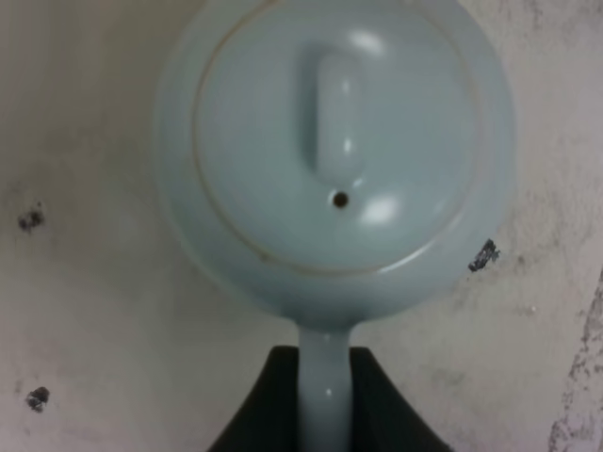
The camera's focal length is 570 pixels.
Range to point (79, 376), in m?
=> 0.207
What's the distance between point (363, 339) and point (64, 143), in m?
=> 0.114
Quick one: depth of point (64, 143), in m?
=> 0.185
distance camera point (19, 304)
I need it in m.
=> 0.204
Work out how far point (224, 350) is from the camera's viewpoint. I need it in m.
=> 0.193
